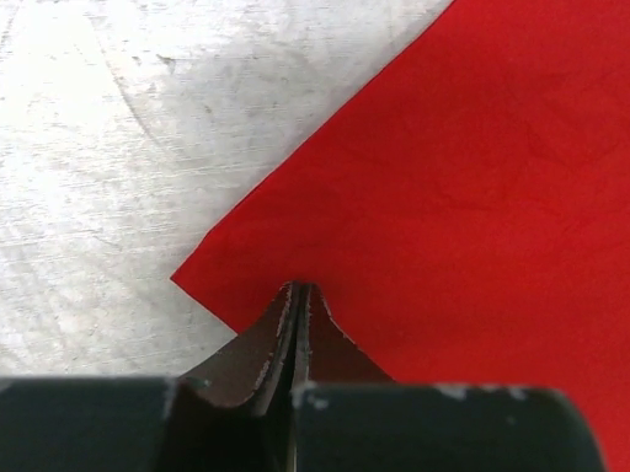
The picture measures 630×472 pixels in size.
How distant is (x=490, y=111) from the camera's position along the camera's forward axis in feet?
0.489

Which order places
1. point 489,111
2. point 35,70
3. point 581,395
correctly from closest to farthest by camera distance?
point 35,70 < point 489,111 < point 581,395

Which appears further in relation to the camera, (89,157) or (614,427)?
(614,427)

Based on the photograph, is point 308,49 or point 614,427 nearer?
point 308,49

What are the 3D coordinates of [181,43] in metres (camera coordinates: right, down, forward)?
(-0.036, -0.052, 0.130)

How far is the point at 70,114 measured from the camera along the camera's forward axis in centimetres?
12.9

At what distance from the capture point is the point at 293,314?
11.4cm

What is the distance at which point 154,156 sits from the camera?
0.135m

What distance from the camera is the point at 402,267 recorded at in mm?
158

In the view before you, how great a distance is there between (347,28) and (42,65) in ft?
0.269

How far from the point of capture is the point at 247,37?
132 millimetres

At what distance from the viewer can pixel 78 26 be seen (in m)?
0.124

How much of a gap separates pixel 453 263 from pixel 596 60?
0.258 feet

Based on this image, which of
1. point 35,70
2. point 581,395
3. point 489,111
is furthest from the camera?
point 581,395

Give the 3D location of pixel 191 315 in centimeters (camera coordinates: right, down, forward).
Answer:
(-3.8, 2.4, 14.9)

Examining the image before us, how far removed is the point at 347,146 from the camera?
0.145 metres

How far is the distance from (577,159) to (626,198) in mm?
26

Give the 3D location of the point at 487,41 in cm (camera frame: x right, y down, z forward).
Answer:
(5.2, -5.8, 14.4)

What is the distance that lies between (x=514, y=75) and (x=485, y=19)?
0.019 metres

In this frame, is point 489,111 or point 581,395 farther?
point 581,395

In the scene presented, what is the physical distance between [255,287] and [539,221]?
0.097 m

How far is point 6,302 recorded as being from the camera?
138 mm
